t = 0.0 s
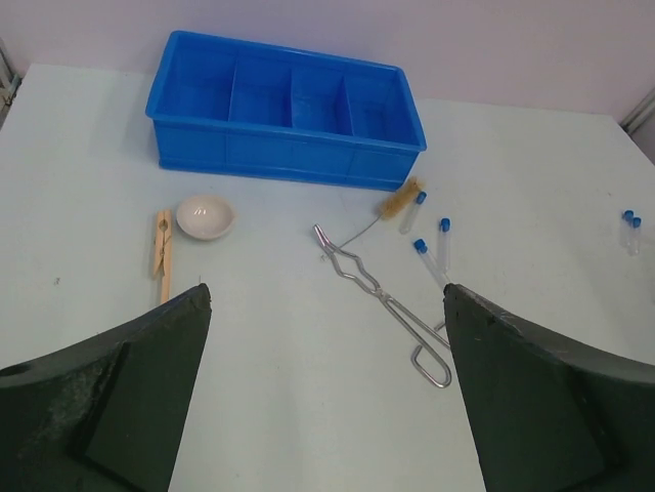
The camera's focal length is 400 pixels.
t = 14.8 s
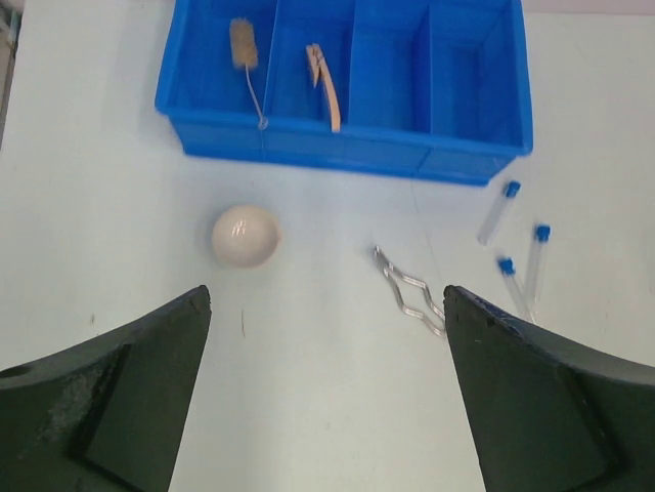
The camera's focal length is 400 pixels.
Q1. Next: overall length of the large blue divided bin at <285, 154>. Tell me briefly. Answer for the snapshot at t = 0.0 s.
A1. I'd say 13.8 in.

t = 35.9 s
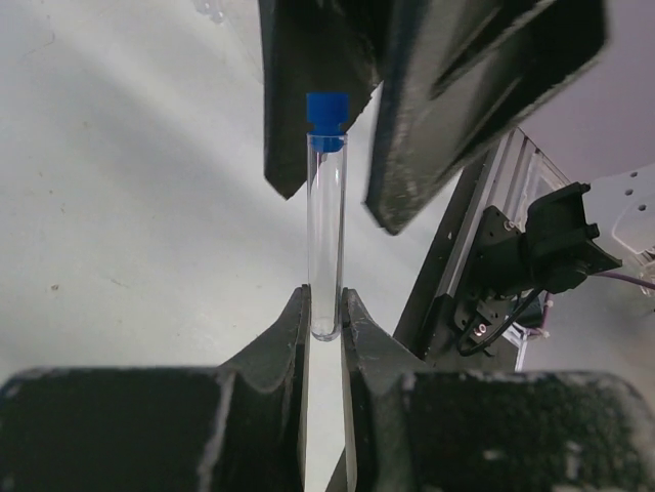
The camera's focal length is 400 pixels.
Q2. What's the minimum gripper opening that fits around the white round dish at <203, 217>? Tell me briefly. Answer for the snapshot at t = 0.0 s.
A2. Maybe 2.6 in.

